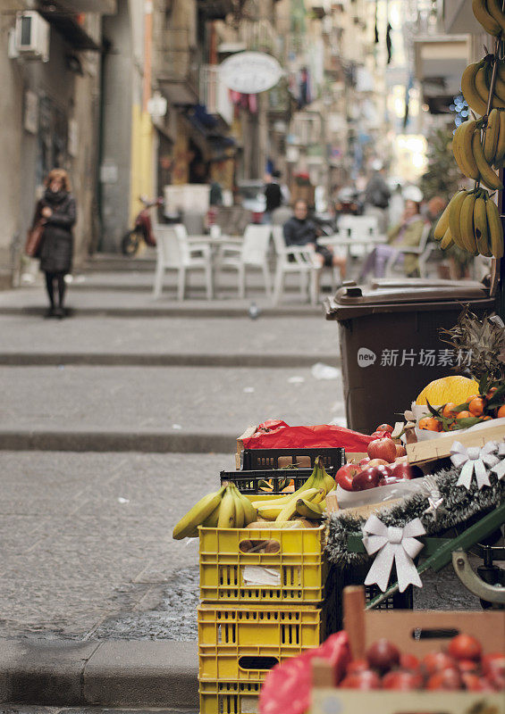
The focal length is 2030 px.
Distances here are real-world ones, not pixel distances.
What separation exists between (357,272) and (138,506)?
25914 mm

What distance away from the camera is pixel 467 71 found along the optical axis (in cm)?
820

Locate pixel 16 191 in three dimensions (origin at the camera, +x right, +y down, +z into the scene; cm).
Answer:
(-376, -264, 3234)

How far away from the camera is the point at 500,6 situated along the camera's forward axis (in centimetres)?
770

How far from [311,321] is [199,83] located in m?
36.1

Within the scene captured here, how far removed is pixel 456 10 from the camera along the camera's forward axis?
591 inches

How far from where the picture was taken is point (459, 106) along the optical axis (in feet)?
124

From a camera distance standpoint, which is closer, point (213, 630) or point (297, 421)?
point (213, 630)

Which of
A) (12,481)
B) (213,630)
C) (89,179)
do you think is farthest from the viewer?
(89,179)

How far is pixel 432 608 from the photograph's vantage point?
8.50 metres

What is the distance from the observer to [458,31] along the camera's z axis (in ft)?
55.8

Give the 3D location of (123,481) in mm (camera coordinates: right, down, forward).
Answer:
(-818, 792, 12898)

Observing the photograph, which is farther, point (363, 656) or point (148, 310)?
point (148, 310)

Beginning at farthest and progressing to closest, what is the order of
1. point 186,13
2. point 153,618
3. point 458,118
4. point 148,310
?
point 186,13
point 458,118
point 148,310
point 153,618

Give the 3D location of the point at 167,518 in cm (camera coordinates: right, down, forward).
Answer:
(-46, 89, 1108)

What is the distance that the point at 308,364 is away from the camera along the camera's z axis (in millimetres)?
20437

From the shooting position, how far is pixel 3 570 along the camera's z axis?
30.6ft

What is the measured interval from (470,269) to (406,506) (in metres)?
27.6

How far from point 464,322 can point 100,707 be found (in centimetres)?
193

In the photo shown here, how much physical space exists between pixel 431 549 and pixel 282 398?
11524mm

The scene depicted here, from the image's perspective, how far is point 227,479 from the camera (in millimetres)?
6937

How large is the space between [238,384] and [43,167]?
18.1m

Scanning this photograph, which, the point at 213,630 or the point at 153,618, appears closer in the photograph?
the point at 213,630
